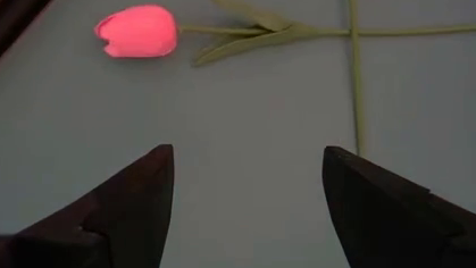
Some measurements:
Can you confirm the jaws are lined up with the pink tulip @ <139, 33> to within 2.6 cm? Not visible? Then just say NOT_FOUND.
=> no
